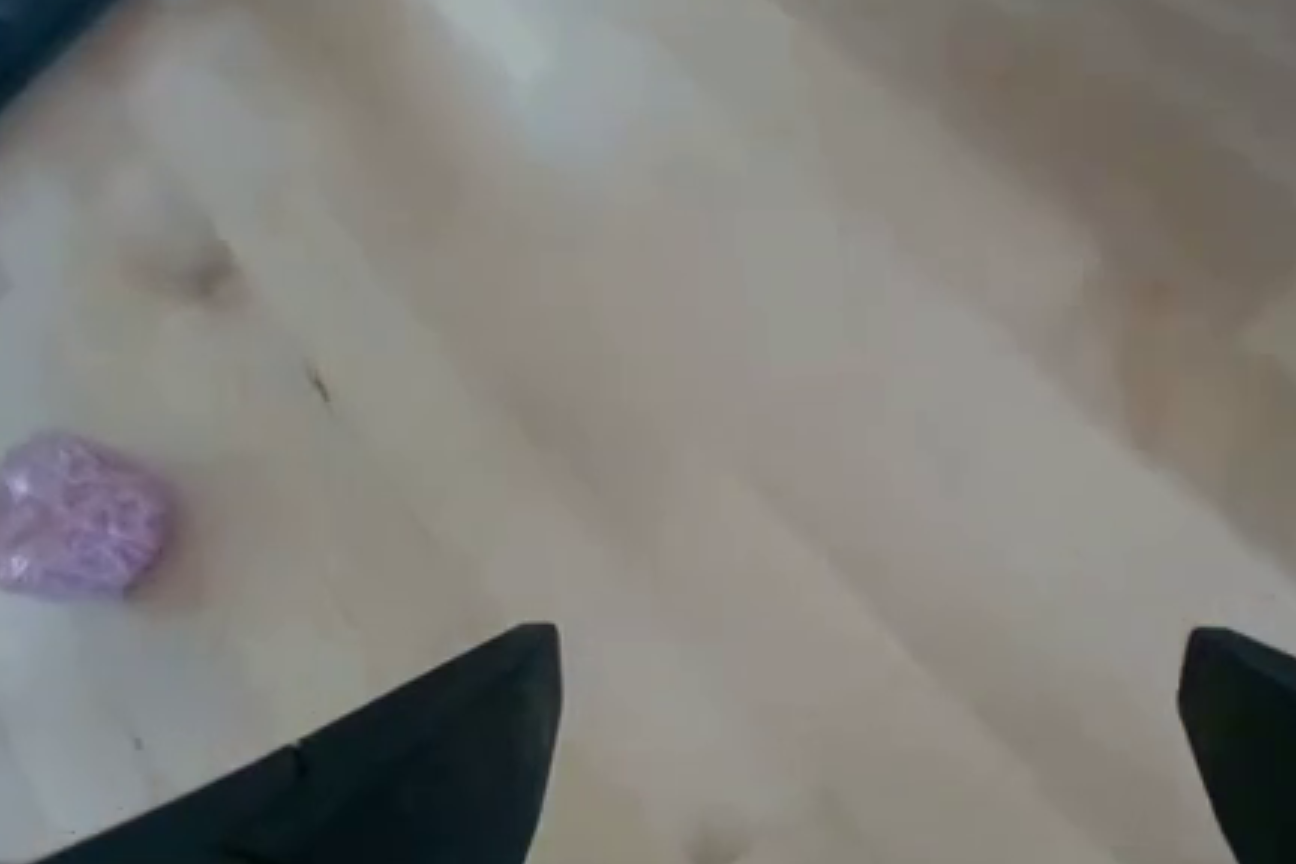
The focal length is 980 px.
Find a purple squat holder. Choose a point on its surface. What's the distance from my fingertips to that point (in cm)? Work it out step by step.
Where the fingertips would meet: pixel (885, 674), depth ≈ 10.9 cm
Purple squat holder: pixel (70, 508), depth ≈ 36.0 cm
Ahead = object depth − fingertip depth = 36.0 − 10.9 = 25.1 cm
Right of the fingertips ≈ -27.9 cm
Down from the fingertips ≈ -1.9 cm
Distance = √(ahead² + right² + down²) = √(25.1² + (-27.9)² + (-1.9)²) = 37.6 cm
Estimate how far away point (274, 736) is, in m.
0.35
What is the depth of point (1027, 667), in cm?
29.2
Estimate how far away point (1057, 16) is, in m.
0.35
